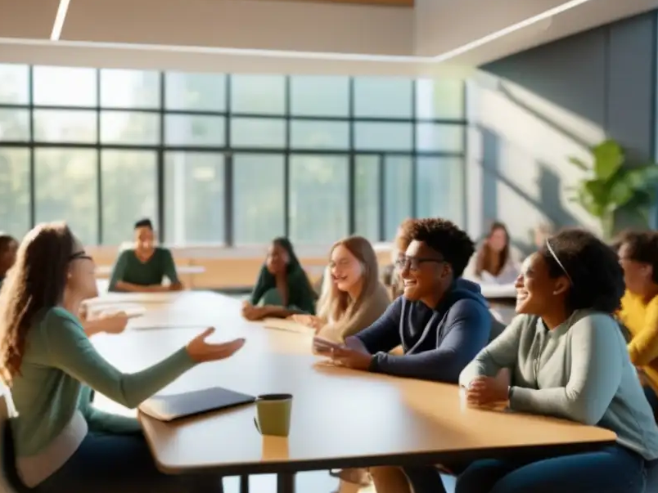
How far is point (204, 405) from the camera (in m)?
2.582
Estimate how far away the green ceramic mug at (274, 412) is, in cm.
219.9
